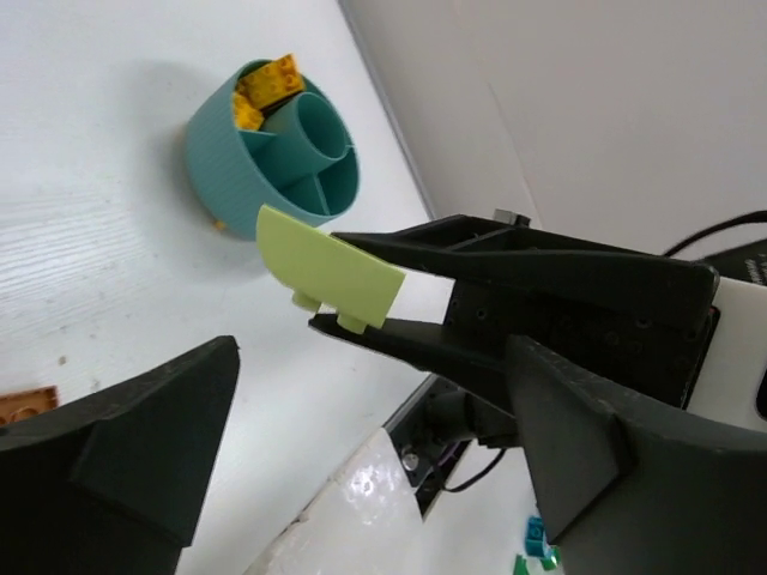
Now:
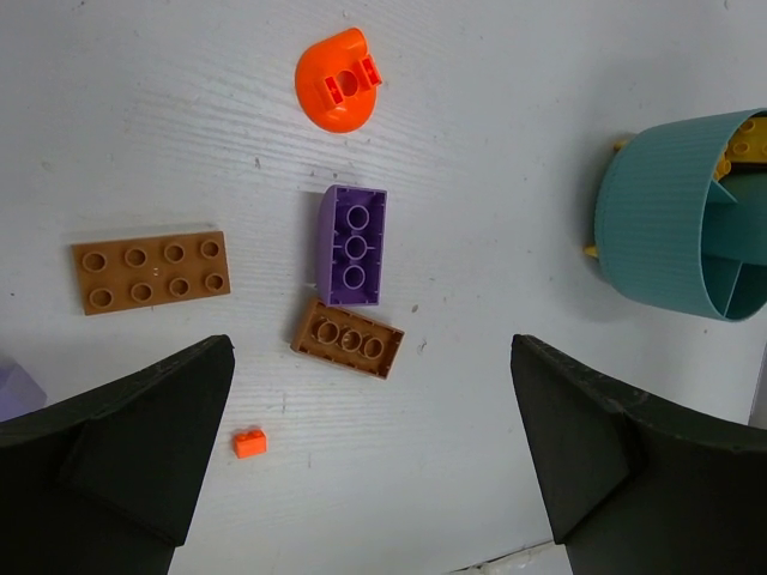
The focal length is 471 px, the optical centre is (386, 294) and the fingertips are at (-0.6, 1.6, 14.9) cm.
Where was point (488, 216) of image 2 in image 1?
[89, 246]
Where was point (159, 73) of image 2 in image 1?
out of view
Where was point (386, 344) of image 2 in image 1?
[45, 405]
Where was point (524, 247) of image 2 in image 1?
[148, 254]
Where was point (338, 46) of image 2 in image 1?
out of view
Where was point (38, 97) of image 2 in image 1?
out of view
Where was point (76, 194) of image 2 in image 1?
out of view
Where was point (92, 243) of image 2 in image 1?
out of view
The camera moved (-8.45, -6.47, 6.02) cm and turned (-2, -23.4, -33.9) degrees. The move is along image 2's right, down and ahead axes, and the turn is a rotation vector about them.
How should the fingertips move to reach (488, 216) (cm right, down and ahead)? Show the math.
Match in image 1: (89, 246)
Lens distortion: small
Corrected for the turn = (89, 246) rotated by (2, 23.4, 33.9) degrees = (371, 150)
Shift in x = 371 − 488 = -117 px
Pixels from centre = 371 − 386 = -15 px
Depth = (focal length × move right − pixels from centre × move ahead) / shift = (471 × (-8.45) − (-15) × 6.02) / (-117) = (-3979.95 − (-90.3)) / (-117) = -3889.65 / (-117) = 33.2 cm
Right of the camera = (x − centre x) × depth / focal length = (488 − 386) × 33.2 / 471 = 7.2 cm
Down from the camera = (y − centre y) × depth / focal length = (216 − 294) × 33.2 / 471 = -5.5 cm
From the fingertips = (right, down, depth) − fingertips = (7.2, -5.5, 33.2) − (-0.6, 1.6, 14.9) = (7.8, -7.1, 18.3) cm
Would closing now pinch that exact spot? no
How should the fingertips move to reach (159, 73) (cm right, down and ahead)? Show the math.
Match in image 1: out of view, so can't triangulate
Depth by eye ≈ 21.0 cm
Right of the camera ≈ -10.3 cm
Down from the camera ≈ -10.0 cm
From the fingertips = (right, down, depth) − fingertips = (-10.3, -10.0, 21.0) − (-0.6, 1.6, 14.9) = (-9.7, -11.6, 6.1) cm
Would closing now pinch that exact spot? no
